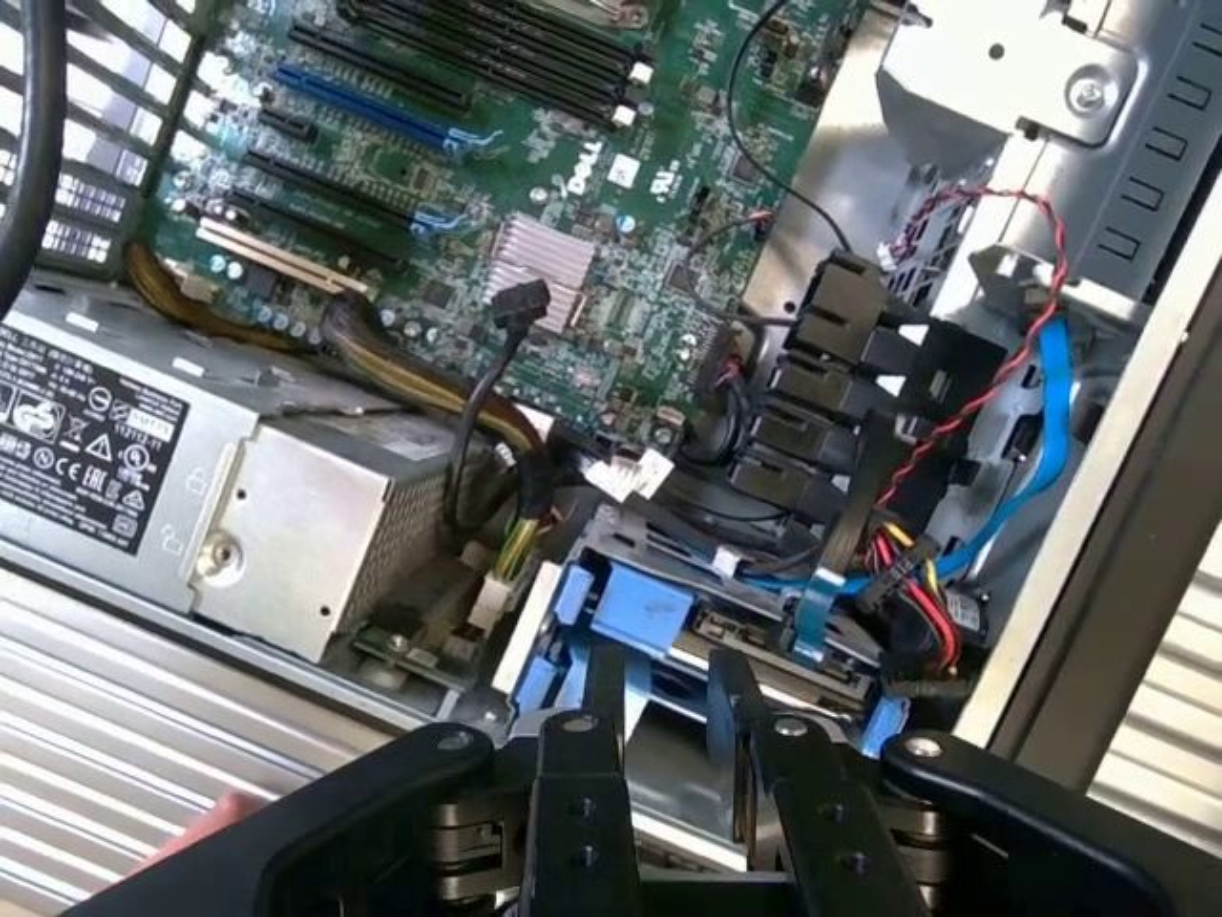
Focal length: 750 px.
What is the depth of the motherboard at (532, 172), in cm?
36.5
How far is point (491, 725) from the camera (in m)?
0.25
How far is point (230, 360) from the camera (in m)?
0.29
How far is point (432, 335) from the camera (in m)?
0.37
